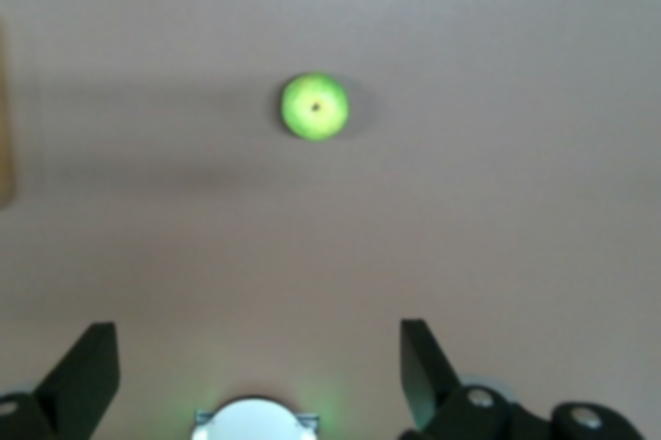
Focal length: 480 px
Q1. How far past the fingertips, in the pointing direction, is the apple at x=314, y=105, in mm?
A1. 379 millimetres.

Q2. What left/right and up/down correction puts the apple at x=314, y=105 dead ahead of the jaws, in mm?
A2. 41 millimetres to the right, 71 millimetres up.

